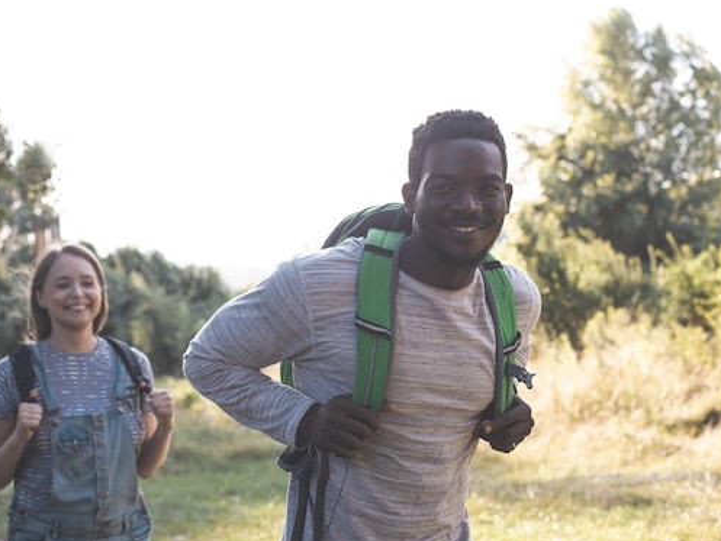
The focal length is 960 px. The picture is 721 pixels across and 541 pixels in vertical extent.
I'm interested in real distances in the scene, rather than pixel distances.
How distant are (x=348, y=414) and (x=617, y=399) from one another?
1120 centimetres

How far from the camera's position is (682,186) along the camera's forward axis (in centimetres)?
3391

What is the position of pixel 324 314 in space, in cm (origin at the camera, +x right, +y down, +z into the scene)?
(-9, 11, 252)

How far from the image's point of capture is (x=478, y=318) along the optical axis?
2.65m

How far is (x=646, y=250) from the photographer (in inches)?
1236

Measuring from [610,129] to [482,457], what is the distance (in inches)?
1009

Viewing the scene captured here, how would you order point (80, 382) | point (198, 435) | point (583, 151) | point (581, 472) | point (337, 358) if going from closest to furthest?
1. point (337, 358)
2. point (80, 382)
3. point (581, 472)
4. point (198, 435)
5. point (583, 151)

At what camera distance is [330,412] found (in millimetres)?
2407

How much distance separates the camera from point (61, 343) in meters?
4.16

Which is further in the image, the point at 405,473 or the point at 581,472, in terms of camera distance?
the point at 581,472

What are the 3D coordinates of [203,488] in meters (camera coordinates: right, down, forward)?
(-1.97, 2.73, 12.11)

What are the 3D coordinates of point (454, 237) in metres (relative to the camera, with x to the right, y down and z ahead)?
(0.25, -0.09, 2.51)

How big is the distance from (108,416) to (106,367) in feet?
0.80

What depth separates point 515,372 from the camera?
8.72ft

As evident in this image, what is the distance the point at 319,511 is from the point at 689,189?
111 ft

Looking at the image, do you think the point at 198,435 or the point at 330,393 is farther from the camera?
the point at 198,435

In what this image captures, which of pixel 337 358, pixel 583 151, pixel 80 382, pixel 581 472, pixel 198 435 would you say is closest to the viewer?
pixel 337 358

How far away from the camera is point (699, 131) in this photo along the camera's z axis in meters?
36.3

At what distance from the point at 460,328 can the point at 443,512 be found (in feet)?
1.70

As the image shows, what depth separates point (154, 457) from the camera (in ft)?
13.8

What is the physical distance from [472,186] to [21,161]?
813 cm

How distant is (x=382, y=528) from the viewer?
2.55 m

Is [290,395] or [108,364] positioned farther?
[108,364]
